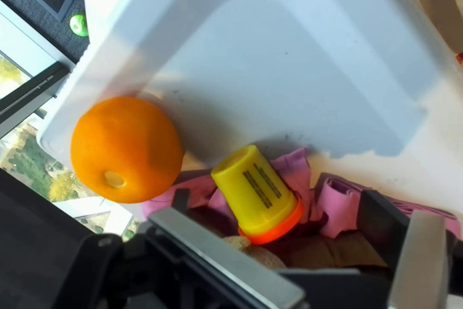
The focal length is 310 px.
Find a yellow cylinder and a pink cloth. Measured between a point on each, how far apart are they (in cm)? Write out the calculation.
Yellow cylinder: pixel (265, 205), depth ≈ 20.5 cm
Pink cloth: pixel (332, 198), depth ≈ 21.8 cm
Gap in the image plane ≈ 4.8 cm
Depth gap = 21.8 - 20.5 = 1.3 cm
Distance = √(gap in the image plane² + depth gap²) = √(4.8² + 1.3²) = 5.0 cm
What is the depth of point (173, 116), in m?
0.229
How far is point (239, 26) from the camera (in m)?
0.178
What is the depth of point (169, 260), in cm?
10.0
